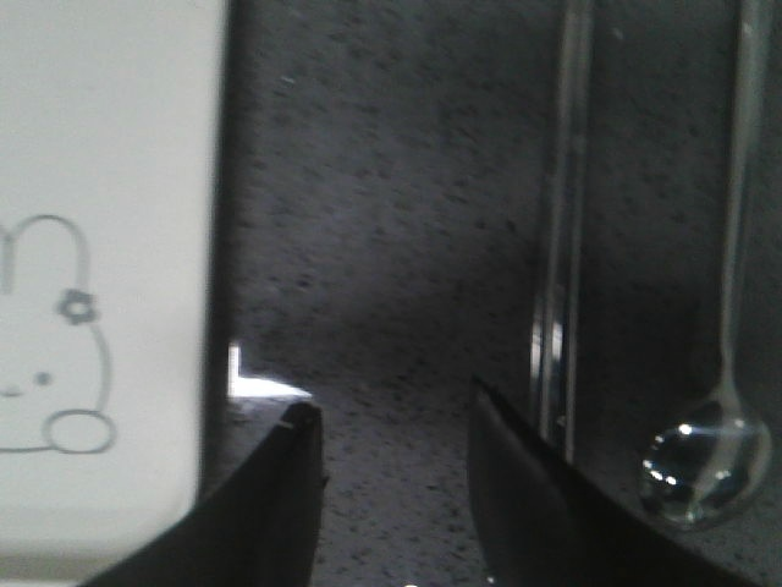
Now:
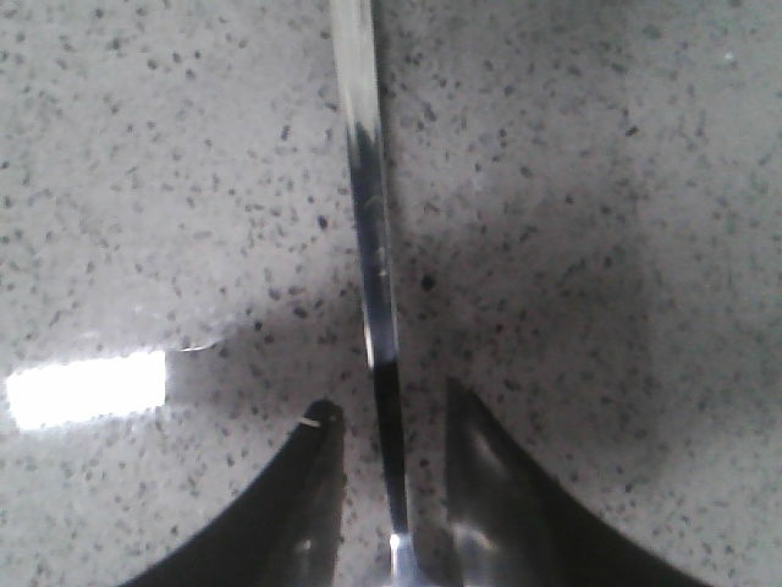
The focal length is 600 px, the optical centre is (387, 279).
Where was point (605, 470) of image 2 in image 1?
out of view
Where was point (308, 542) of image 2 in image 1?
on the gripper
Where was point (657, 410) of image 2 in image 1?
out of view
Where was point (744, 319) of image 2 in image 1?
out of view
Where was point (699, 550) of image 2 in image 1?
out of view
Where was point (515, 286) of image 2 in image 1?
out of view
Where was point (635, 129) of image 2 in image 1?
out of view
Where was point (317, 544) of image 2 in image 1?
on the gripper
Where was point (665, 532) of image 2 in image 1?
out of view
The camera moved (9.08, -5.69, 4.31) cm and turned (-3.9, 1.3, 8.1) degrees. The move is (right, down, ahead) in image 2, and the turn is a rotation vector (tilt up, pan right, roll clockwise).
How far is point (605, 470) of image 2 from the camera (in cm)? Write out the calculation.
In image 1: out of view, so can't triangulate
Depth ≈ 14.3 cm
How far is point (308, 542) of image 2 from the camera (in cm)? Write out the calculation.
In image 1: it moves with the camera, so can't triangulate
Depth ≈ 7.8 cm
